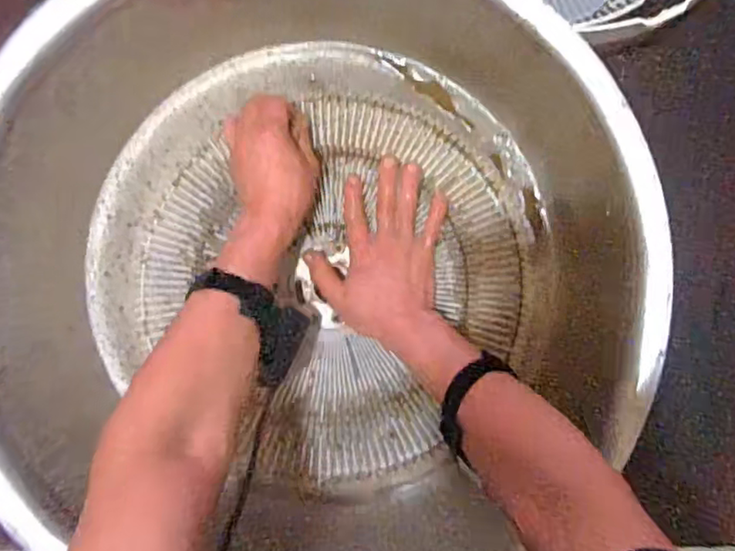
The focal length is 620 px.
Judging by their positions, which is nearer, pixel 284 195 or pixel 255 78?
pixel 284 195

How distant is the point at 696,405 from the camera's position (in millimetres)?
798

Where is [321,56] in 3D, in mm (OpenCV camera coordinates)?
(-48, -237, 662)

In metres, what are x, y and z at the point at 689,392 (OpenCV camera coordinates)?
(0.430, 0.156, 0.806)

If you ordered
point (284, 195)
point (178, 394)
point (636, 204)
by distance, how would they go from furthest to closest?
point (284, 195) > point (636, 204) > point (178, 394)

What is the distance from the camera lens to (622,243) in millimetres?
554

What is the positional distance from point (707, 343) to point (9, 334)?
779 millimetres

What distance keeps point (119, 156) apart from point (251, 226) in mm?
202

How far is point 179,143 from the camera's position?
2.221 ft

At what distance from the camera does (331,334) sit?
0.65 m

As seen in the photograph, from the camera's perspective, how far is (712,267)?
0.77 meters

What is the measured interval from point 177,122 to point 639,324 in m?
0.51

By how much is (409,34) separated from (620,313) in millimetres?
378

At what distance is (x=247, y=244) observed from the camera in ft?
1.84

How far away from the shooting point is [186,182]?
67.6 centimetres

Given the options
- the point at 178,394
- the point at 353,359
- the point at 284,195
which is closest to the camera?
the point at 178,394

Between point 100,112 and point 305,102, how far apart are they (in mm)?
200

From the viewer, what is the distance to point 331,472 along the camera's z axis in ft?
2.17

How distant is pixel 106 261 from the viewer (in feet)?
2.24

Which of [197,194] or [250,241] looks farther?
[197,194]

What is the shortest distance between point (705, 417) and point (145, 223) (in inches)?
28.42

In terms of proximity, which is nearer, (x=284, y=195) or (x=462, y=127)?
(x=284, y=195)

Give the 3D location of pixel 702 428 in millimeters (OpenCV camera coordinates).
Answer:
(437, 199, 790)
